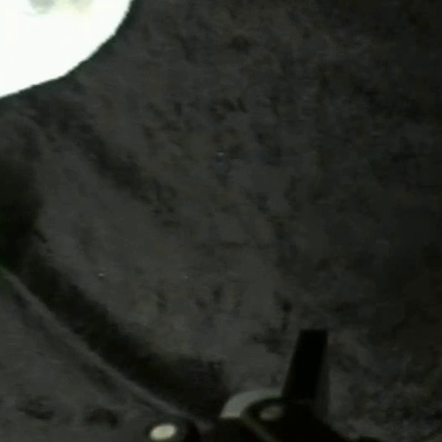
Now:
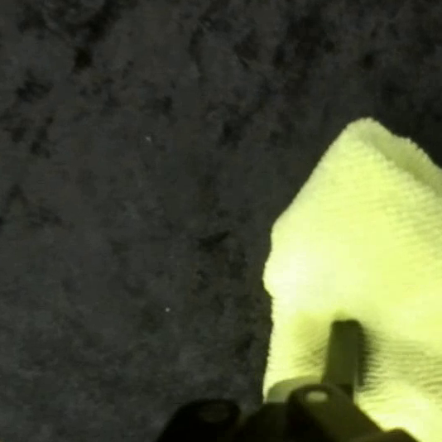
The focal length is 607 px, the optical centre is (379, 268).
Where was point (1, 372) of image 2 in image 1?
out of view
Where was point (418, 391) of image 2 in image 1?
out of view
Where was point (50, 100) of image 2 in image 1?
out of view
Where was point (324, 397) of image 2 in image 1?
on the gripper
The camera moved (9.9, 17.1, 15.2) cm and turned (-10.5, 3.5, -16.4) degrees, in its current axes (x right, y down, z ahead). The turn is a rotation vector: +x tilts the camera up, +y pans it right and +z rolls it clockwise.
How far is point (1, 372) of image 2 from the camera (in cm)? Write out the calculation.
In image 1: out of view, so can't triangulate
Depth by eye ≈ 21.0 cm
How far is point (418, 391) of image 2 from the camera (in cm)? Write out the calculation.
In image 1: out of view, so can't triangulate
Depth by eye ≈ 15.8 cm
